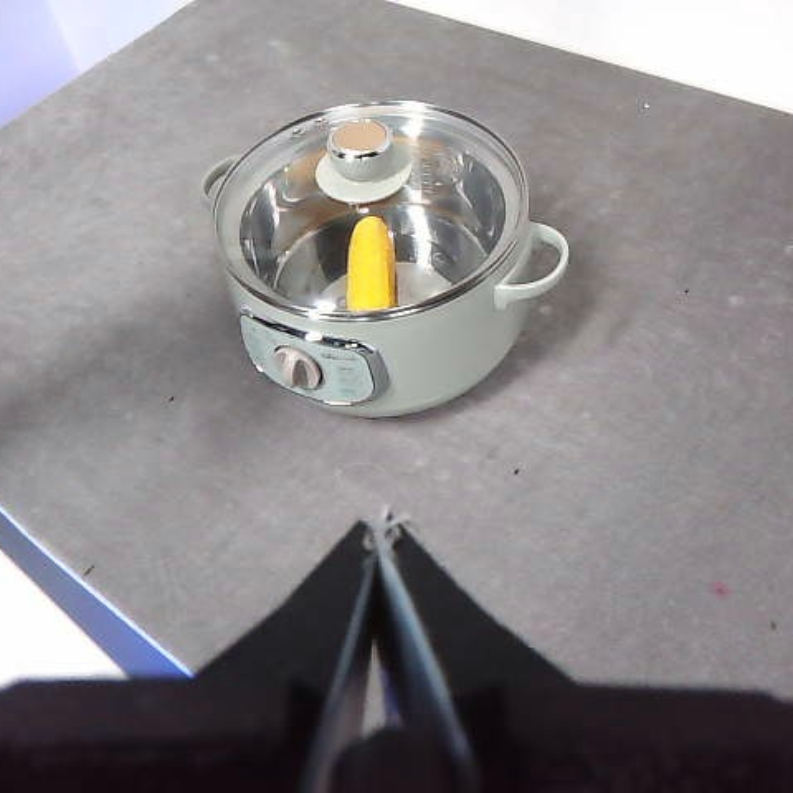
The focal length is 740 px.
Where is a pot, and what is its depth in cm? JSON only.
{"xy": [390, 356], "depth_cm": 51.9}
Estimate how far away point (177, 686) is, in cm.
5.7
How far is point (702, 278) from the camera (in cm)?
65.8
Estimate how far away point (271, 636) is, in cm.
8.8
